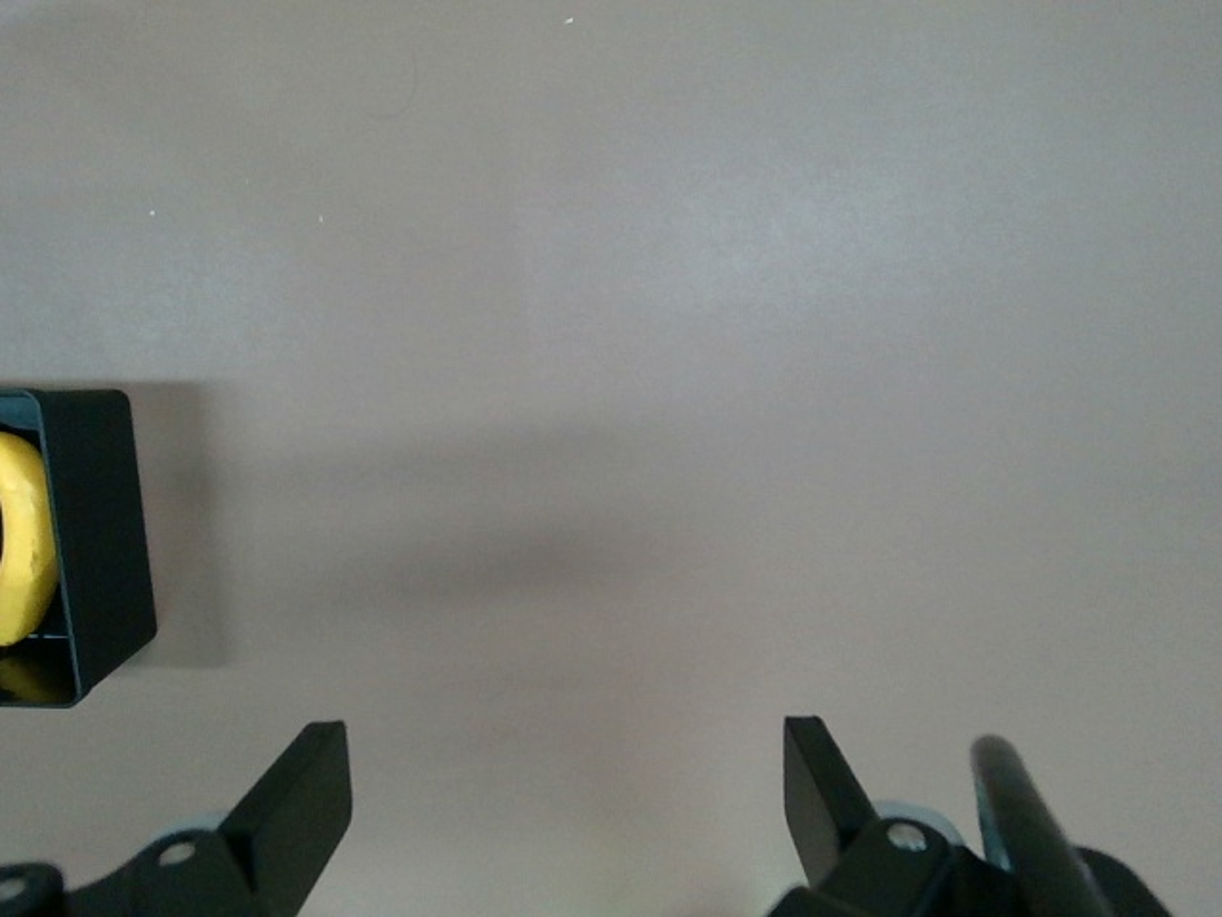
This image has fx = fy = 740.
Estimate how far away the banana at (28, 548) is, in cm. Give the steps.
True span ≈ 15.0 cm
Opposite edges: (28, 444), (28, 635)
Span in pixels = 635 − 444 = 191 px
Distance from the camera = focal length × true span / span in pixels = 740 × 15.0 / 191 = 58.1 cm
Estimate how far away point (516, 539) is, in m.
0.61
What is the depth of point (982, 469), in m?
0.58
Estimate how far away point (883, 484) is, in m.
0.58
